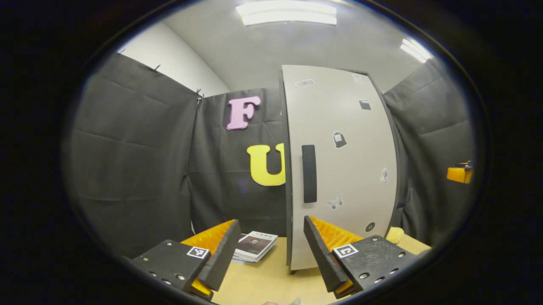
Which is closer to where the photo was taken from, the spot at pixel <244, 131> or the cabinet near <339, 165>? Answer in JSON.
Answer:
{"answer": "cabinet near <339, 165>"}
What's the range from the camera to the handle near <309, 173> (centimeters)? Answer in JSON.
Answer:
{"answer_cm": 36.4}
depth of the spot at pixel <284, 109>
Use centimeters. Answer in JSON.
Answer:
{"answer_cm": 43.0}
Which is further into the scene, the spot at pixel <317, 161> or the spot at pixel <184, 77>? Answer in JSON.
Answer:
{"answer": "spot at pixel <184, 77>"}
